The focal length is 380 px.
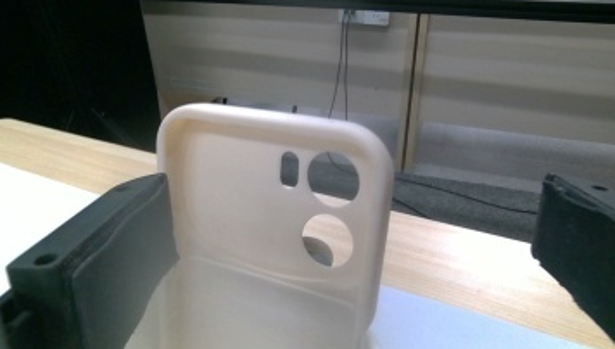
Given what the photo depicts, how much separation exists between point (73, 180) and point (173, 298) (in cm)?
34.2

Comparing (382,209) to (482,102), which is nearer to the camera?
(382,209)

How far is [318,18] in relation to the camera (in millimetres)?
1272

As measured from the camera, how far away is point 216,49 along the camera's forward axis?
59.14 inches

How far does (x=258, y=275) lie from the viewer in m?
0.139

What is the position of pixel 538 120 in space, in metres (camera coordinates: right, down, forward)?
(0.758, -0.179, 1.198)

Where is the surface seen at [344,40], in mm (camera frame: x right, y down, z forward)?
(130, -465, 1283)

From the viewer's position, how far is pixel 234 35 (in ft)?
4.712

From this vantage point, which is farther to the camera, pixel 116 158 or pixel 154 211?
pixel 116 158

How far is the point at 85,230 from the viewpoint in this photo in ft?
0.221

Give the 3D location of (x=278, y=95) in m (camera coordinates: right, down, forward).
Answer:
(-0.114, -0.319, 1.515)

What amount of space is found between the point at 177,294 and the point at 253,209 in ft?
0.173

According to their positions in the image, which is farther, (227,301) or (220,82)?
(220,82)

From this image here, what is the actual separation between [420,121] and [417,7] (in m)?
0.593

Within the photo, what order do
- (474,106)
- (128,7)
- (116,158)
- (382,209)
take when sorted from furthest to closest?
(474,106), (128,7), (116,158), (382,209)

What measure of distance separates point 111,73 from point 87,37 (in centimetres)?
13.6

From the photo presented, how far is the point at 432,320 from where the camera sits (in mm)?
235

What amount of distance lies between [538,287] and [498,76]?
1.080m

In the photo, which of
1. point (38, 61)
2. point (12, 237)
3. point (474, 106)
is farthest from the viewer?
point (38, 61)

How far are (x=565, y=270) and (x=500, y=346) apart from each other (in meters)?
0.173

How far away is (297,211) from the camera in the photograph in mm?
127

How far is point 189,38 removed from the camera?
5.006 feet

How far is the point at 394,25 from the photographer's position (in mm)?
1195
